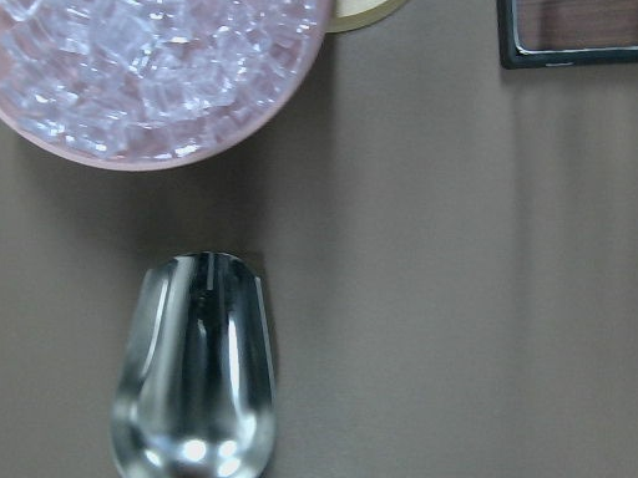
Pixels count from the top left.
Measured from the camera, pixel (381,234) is thirty-eight centimetres away.
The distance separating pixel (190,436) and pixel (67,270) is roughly thirteen centimetres.
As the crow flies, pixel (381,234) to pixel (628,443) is twenty-one centimetres.
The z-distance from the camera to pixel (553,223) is thirty-eight centimetres.
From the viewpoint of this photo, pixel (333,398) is thirty-eight centimetres away.
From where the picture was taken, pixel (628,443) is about thirty-eight centimetres away.
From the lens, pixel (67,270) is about thirty-eight centimetres away.
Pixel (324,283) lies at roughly thirty-eight centimetres from the camera.
